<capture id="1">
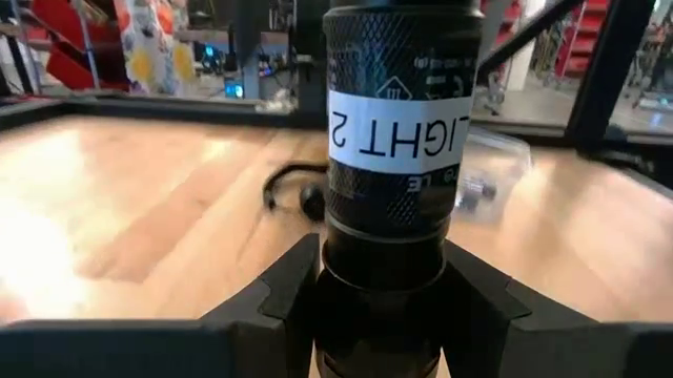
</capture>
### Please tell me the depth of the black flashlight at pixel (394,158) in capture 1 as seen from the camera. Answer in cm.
6.4 centimeters

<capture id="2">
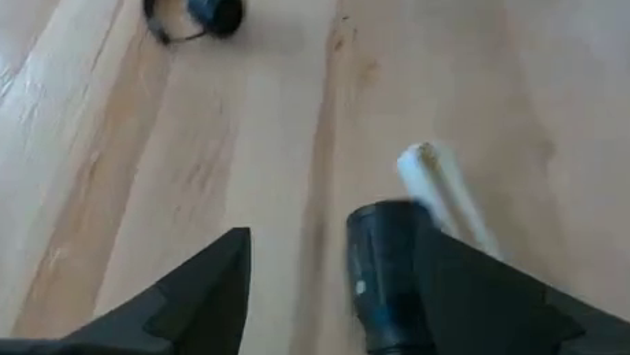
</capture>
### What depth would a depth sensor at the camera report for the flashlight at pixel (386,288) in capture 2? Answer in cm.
14.8 centimeters

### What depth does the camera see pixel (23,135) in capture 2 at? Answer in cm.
21.2 centimeters

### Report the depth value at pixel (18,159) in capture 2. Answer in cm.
20.4 centimeters

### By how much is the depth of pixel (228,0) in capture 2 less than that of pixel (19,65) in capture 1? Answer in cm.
229.3 centimeters

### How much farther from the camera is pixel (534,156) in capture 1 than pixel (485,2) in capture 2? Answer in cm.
17.4 centimeters

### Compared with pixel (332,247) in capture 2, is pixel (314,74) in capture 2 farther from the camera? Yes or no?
Yes

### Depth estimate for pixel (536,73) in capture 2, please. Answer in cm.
21.8 centimeters

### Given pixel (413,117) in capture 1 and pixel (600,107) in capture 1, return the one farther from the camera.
Pixel (600,107) in capture 1

